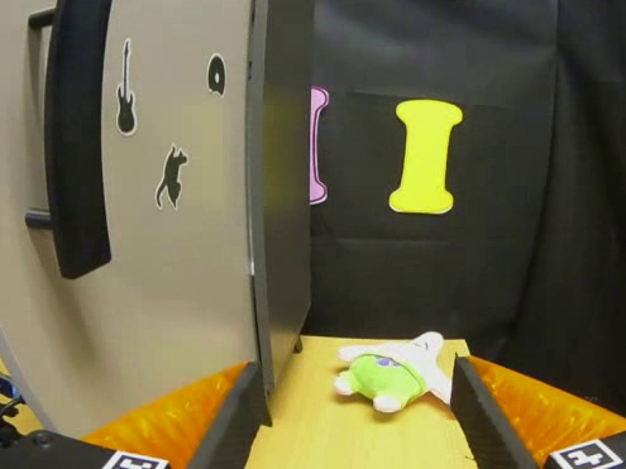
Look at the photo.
Of the black handle located at (75, 113) and pixel (154, 186), which sits deeper in the scene? Answer: Pixel (154, 186)
Of pixel (294, 412) and pixel (302, 357), which sits deeper in the scene? Answer: Pixel (302, 357)
Of pixel (569, 338) and pixel (405, 311), which sits deeper in the scene? Answer: Pixel (405, 311)
Of pixel (391, 148) and pixel (362, 349), which sits deeper in the scene? Answer: Pixel (391, 148)
What's the as-the-crow-flies distance from the black handle located at (75, 113) to pixel (391, 148)? Answer: Approximately 85.6 cm
What's the distance between pixel (294, 412) and pixel (405, 311)? Answer: Approximately 51.6 cm
Calculate the distance from pixel (154, 186) to pixel (362, 349). Answer: Approximately 55.0 cm
